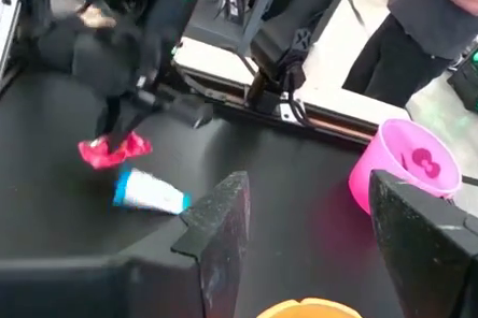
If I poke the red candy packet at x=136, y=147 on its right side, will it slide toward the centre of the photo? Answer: no
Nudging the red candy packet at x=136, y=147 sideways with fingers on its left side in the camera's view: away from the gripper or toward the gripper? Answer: toward the gripper
